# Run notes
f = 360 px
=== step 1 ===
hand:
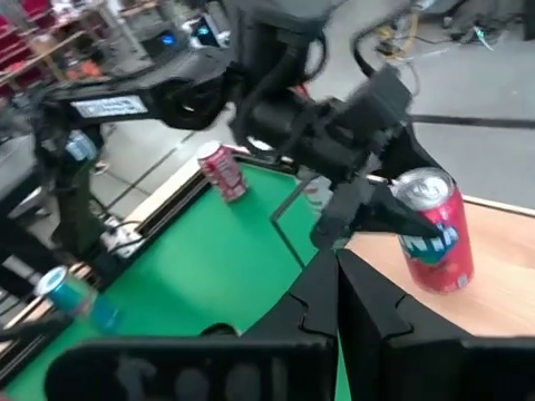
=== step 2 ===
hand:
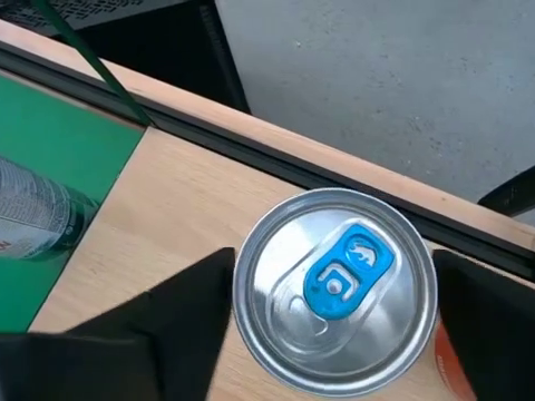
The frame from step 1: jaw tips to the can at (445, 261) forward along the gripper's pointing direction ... 21 centimetres
